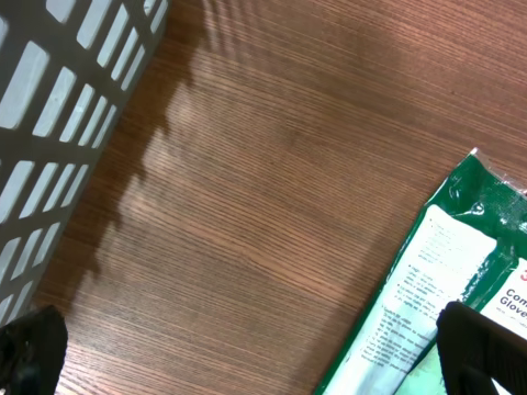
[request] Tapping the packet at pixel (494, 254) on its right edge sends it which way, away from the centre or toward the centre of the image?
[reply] toward the centre
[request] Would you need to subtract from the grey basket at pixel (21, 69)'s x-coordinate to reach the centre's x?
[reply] no
